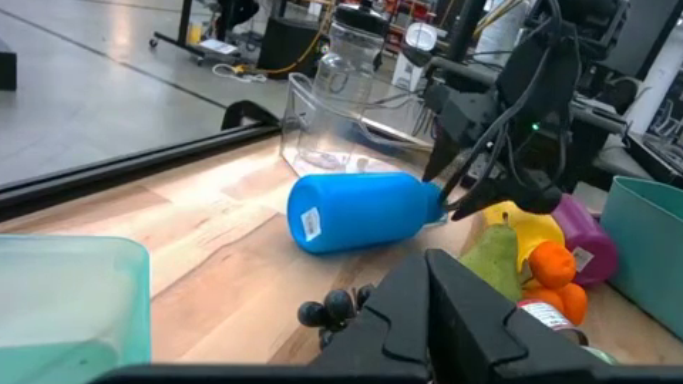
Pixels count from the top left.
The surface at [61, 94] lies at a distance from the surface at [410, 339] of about 128 inches.
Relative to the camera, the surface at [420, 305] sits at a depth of 3 inches.
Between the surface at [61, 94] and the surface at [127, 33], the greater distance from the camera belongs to the surface at [127, 33].
